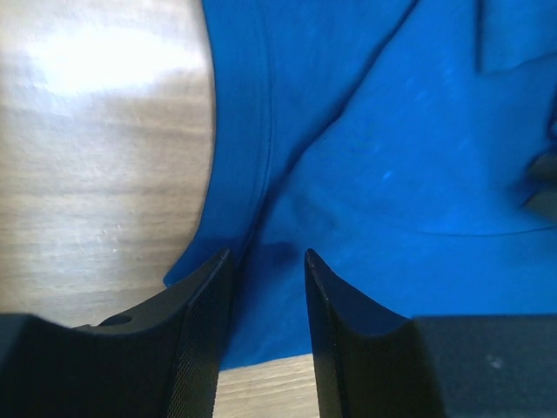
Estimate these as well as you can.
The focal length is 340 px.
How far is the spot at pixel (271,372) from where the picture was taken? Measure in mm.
roughly 182 mm
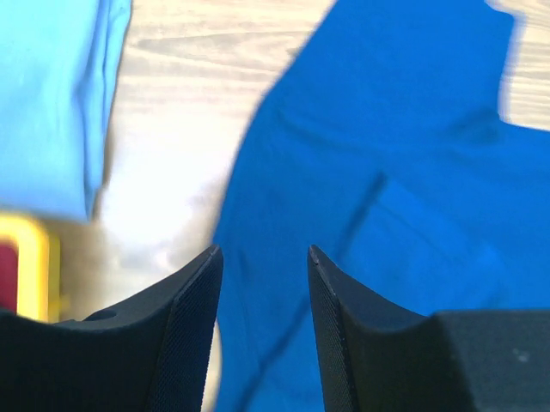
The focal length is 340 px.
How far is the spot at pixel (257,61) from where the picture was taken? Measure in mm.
roughly 273 mm
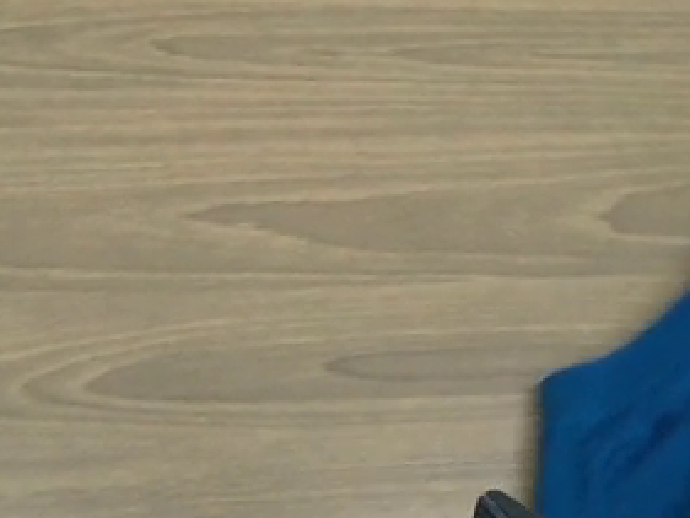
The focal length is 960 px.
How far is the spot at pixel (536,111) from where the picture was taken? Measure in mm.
roughly 485 mm
